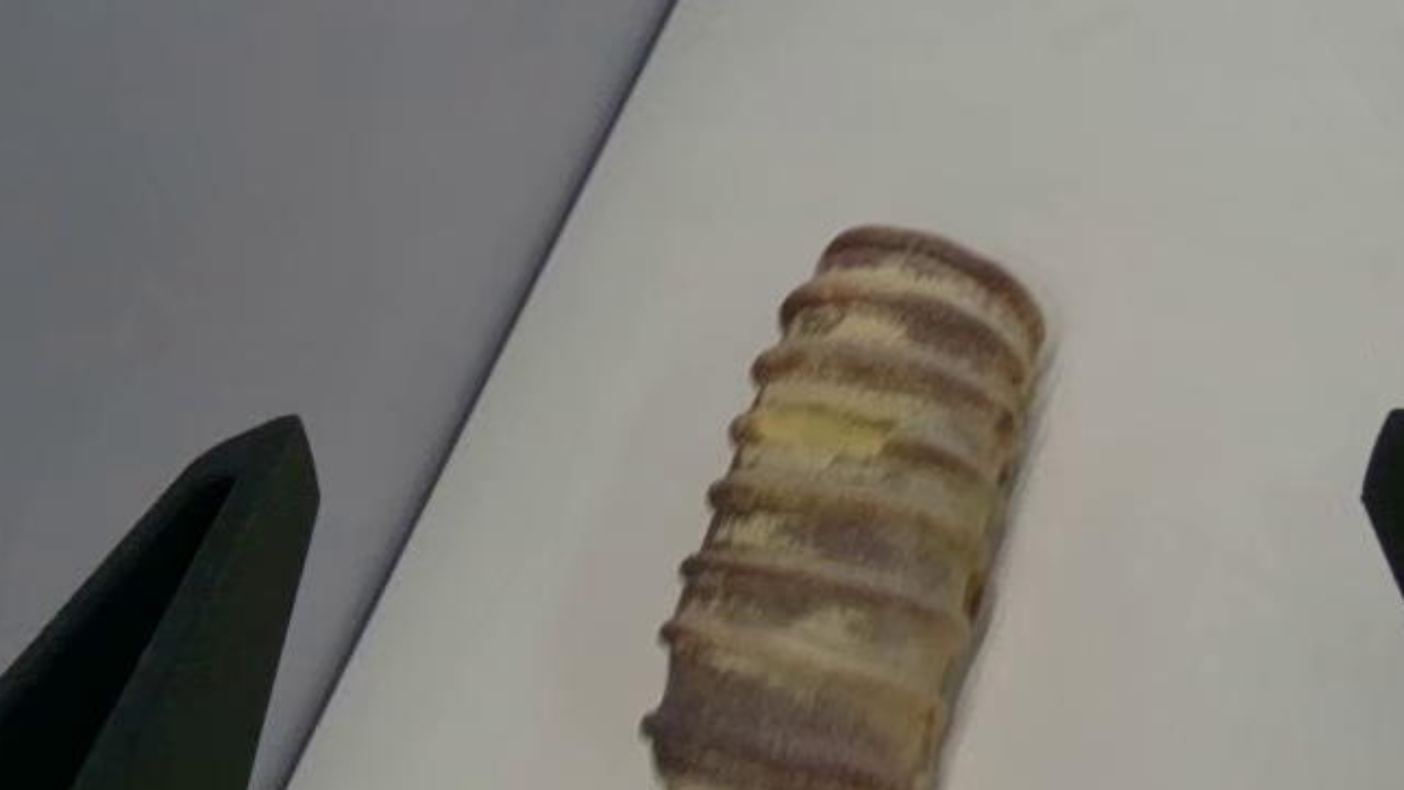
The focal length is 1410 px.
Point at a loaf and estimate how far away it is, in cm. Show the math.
Pixel: (854, 542)
Opposite edges: (707, 502), (989, 592)
Size in the image = √((989 − 707)² + (592 − 502)²) = 296 px
True size ≈ 6.8 cm
Depth = focal length × true size ÷ size in the image = 1410 × 6.8 ÷ 296 = 32.4 cm
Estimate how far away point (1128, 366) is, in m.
0.35
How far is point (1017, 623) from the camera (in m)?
0.34
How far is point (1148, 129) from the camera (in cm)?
36.8
